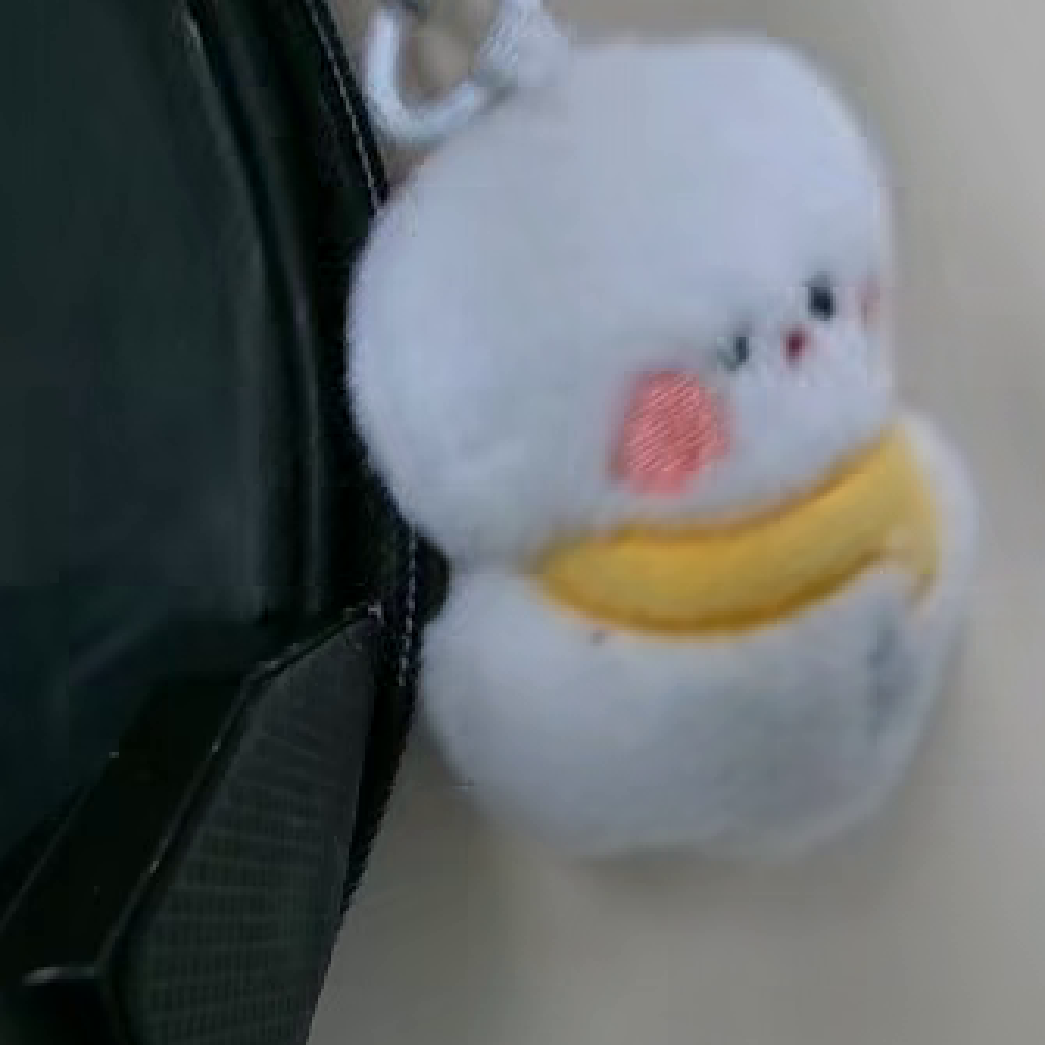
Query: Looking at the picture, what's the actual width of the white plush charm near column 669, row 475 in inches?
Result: Roughly 1.5 inches
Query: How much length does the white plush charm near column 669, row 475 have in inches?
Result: Roughly 2.7 inches
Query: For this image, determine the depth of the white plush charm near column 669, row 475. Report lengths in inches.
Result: Roughly 3.5 inches
